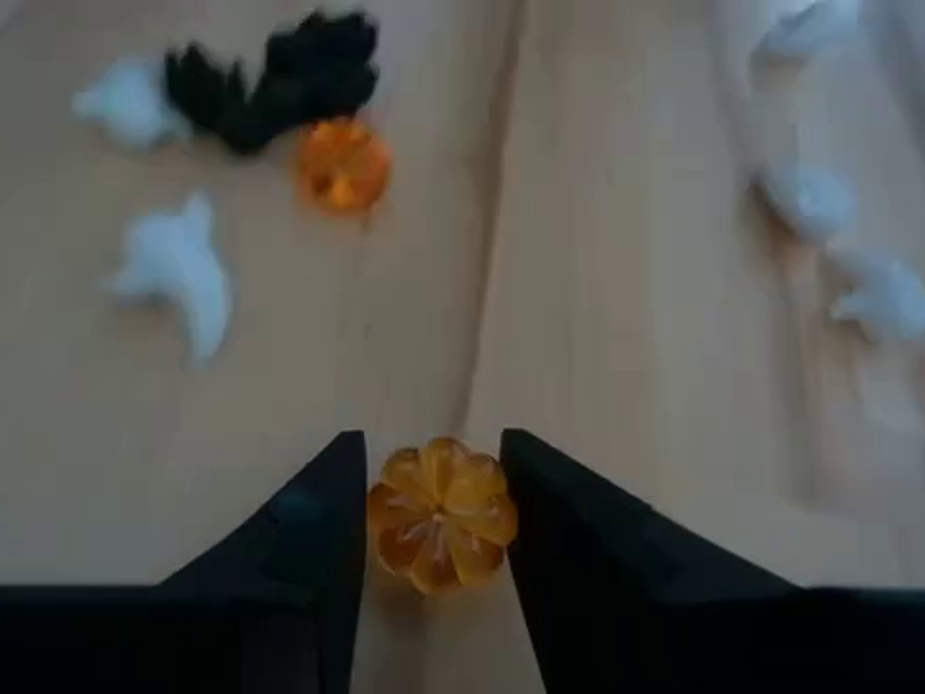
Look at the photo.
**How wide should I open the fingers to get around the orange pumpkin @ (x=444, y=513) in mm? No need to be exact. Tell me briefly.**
Something like 21 mm.

